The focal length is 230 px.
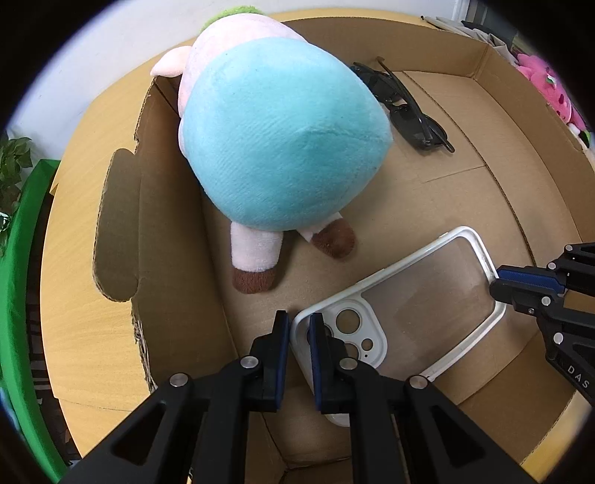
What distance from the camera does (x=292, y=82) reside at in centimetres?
5.9

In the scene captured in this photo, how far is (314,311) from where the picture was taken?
0.126 metres

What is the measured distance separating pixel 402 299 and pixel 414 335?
25 millimetres

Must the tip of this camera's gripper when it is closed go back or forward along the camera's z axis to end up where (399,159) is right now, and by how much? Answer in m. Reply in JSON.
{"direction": "forward", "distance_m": 0.027}

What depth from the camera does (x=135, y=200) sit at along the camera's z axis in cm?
8.0

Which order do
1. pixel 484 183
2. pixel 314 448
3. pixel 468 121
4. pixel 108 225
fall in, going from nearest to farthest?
pixel 108 225, pixel 314 448, pixel 484 183, pixel 468 121

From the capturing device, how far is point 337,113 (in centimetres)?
6.3

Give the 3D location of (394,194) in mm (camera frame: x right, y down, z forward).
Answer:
(67, -44, 149)

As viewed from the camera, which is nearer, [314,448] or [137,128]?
[137,128]

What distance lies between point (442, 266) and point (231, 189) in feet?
0.446

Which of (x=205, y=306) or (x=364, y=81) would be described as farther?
(x=364, y=81)

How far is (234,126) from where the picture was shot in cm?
6.7

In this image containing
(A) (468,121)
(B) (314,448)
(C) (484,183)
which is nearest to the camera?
(B) (314,448)

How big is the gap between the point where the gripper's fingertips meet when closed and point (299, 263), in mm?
32

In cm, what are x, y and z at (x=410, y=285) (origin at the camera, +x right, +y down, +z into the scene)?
(6.9, 1.8, 13.2)

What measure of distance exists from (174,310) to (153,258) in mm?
24

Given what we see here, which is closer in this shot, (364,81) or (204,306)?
(204,306)

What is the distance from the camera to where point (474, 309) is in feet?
0.405

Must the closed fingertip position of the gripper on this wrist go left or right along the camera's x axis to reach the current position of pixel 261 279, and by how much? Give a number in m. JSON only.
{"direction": "left", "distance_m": 0.020}

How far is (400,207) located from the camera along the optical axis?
14.6cm

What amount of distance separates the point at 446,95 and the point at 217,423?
1.123 feet

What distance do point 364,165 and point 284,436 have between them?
0.156m

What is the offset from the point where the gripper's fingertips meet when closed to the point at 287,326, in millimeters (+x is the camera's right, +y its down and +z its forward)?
(-6, -1, -23)

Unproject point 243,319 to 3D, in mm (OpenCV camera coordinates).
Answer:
(-34, 38, 132)

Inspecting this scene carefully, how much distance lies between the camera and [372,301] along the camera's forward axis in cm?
13.0

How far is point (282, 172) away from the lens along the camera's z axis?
7.3 centimetres

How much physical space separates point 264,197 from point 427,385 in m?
0.089
